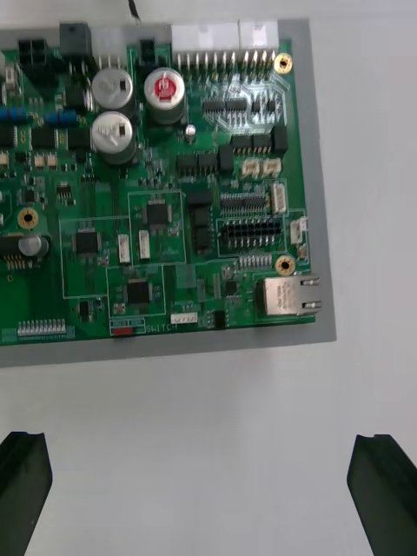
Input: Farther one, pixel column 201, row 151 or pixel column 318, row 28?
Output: pixel column 318, row 28
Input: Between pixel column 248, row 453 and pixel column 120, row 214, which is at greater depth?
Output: pixel column 248, row 453
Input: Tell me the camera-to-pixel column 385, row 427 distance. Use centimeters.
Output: 28.8
